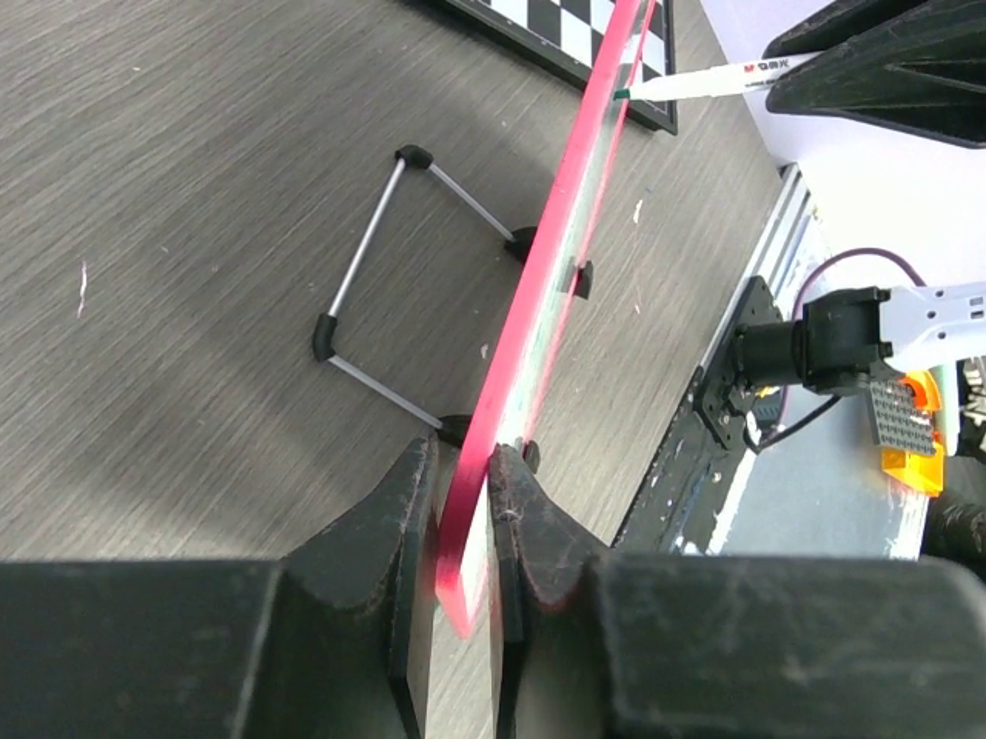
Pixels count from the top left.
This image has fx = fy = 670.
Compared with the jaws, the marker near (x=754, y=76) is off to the right.
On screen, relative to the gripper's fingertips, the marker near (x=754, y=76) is higher.
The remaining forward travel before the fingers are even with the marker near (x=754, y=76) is 15cm.
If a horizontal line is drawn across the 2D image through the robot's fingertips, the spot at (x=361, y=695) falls below it.
